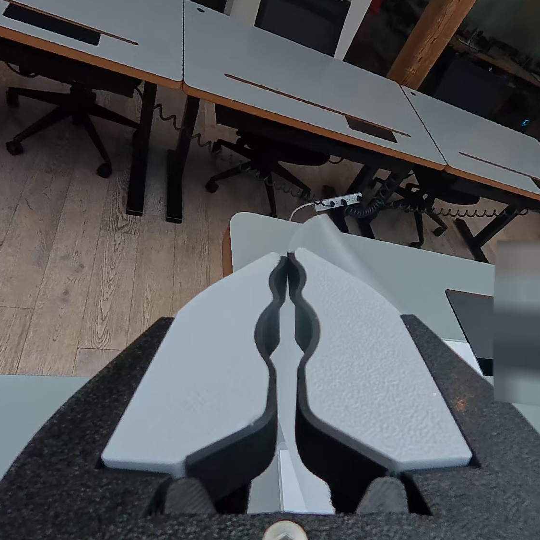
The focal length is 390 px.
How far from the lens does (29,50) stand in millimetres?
1291

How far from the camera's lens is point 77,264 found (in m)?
1.662

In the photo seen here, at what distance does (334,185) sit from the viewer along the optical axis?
109.01 inches

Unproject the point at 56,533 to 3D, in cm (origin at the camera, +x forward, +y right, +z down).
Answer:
(5.5, -3.0, 3.7)

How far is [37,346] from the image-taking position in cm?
140.4

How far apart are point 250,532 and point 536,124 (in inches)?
241.63

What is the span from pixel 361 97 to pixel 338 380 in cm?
208.2

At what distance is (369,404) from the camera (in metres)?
0.072

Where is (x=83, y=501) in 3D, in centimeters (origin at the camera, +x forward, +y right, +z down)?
(5.8, -2.8, 3.5)

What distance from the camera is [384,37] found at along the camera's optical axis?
374.2cm

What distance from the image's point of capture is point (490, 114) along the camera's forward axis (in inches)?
187.94

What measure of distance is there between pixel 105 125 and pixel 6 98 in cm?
45.7

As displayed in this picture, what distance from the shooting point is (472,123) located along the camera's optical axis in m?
2.339

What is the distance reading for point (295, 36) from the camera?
6.666ft

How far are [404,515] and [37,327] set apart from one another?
5.414ft

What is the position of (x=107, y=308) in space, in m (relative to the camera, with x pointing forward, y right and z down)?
(1.583, -0.649, 0.160)

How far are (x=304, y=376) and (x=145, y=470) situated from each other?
3.3cm
